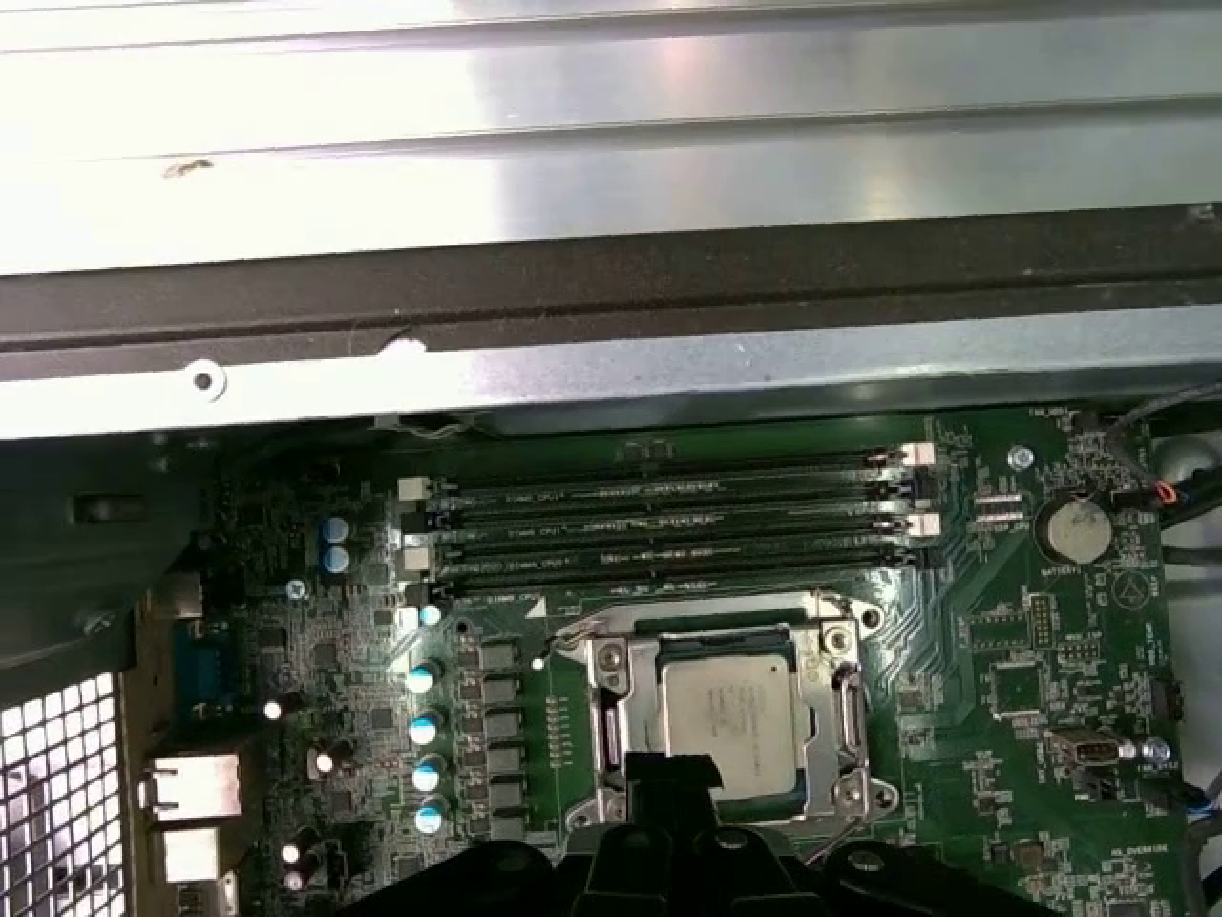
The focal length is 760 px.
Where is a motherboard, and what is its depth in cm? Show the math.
Position in the image: (898, 616)
Edge pixels: (180, 661), (1169, 661)
Span in the image = 1169 − 180 = 989 px
Real span ≈ 30.5 cm
Depth = focal length × real span / span in the image = 760 × 30.5 / 989 = 23.4 cm
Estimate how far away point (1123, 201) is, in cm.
26.5
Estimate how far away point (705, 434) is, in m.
0.236
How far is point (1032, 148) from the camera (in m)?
0.267
